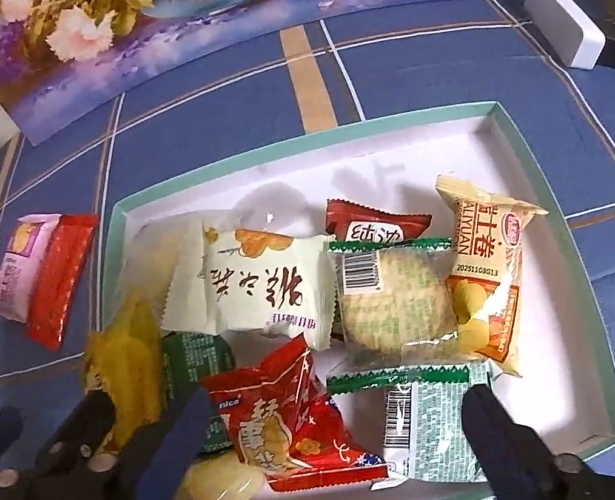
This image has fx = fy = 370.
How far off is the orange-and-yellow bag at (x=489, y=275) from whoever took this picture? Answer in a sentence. Along the camera's viewing axis, the orange-and-yellow bag at (x=489, y=275) is 16.6 centimeters out.
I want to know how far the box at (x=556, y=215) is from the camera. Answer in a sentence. Measured from the camera, the box at (x=556, y=215) is 18.4 centimeters away.
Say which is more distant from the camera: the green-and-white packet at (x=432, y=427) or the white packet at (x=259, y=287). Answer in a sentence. Of the two, the green-and-white packet at (x=432, y=427) and the white packet at (x=259, y=287), the farther is the white packet.
